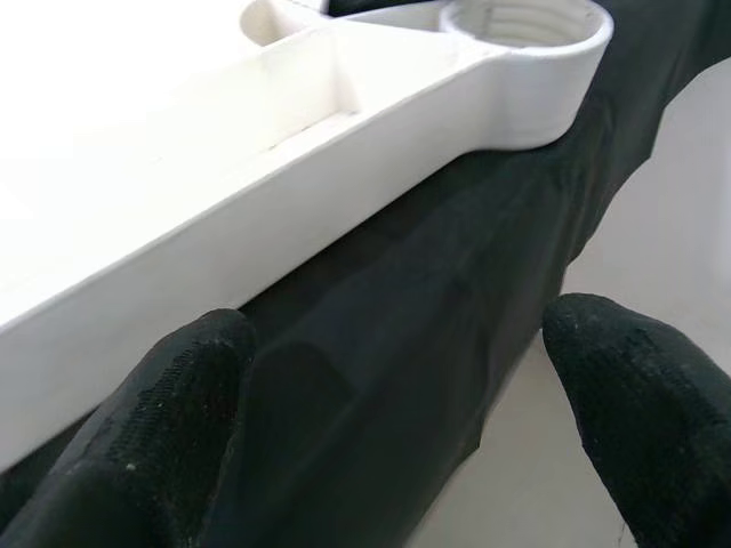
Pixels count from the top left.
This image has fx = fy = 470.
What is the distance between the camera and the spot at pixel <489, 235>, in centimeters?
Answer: 17.3 centimeters
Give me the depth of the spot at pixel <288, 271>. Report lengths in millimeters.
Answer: 145 millimeters
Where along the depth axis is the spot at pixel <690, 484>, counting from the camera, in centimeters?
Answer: 6.0 centimeters
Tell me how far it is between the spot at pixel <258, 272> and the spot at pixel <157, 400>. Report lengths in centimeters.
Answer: 6.9 centimeters
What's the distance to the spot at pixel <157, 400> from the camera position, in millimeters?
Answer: 67 millimeters
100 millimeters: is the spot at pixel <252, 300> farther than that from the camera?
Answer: yes
